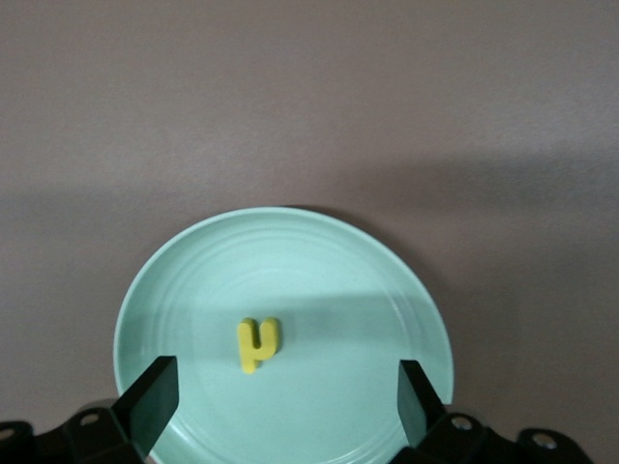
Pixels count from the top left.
The scene depth at the green plate @ (386, 281) is 21.6 centimetres.
The scene depth at the spot at pixel (305, 309) is 23.1 centimetres.
The scene depth at the yellow hooked letter @ (257, 344) is 23.3 centimetres.
